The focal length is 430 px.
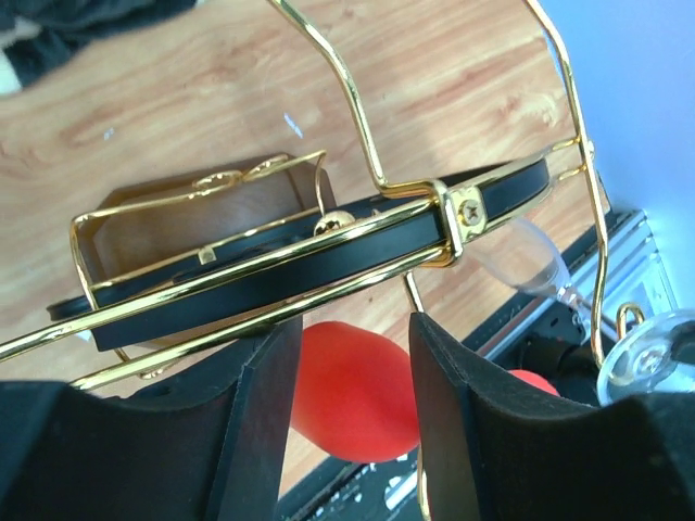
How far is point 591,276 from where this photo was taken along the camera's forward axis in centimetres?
59.3

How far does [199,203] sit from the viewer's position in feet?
1.195

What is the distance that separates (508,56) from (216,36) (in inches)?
13.90

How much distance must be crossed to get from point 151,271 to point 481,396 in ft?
1.099

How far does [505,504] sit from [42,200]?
373 mm

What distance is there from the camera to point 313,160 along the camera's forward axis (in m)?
0.412

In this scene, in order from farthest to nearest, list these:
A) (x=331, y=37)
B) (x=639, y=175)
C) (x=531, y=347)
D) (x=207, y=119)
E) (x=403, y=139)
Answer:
(x=639, y=175) > (x=531, y=347) > (x=403, y=139) > (x=331, y=37) > (x=207, y=119)

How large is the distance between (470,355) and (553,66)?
589mm

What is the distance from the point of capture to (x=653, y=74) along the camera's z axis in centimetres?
53.1

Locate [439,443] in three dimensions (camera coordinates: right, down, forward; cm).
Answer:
(2.0, 4.1, 9.7)

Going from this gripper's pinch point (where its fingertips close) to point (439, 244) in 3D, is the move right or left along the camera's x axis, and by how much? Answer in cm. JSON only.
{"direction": "right", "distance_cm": 2.5}

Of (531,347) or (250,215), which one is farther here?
(531,347)

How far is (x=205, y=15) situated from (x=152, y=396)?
1.293 feet

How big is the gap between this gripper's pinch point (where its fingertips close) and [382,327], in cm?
30.3

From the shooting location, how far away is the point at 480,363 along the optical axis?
0.096 meters

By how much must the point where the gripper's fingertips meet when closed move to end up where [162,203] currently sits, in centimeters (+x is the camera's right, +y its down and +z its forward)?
(-15.7, -6.8, 19.7)

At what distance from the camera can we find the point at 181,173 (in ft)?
1.183

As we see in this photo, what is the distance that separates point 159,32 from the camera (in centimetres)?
35.1

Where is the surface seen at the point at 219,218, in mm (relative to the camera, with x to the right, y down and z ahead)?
(-118, -40, 371)

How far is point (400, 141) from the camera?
1.493ft

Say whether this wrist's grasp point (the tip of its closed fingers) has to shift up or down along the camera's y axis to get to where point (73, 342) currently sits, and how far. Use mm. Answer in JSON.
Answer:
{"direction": "down", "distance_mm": 42}

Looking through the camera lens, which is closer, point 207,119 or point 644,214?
point 207,119

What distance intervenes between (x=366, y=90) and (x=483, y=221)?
35.4 cm

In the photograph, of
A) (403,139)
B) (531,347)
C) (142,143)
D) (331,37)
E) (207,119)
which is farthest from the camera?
(531,347)

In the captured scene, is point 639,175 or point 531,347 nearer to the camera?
point 531,347

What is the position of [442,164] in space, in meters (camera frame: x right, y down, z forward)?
(0.100, -0.113, 0.480)

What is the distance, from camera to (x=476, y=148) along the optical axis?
1.644 ft
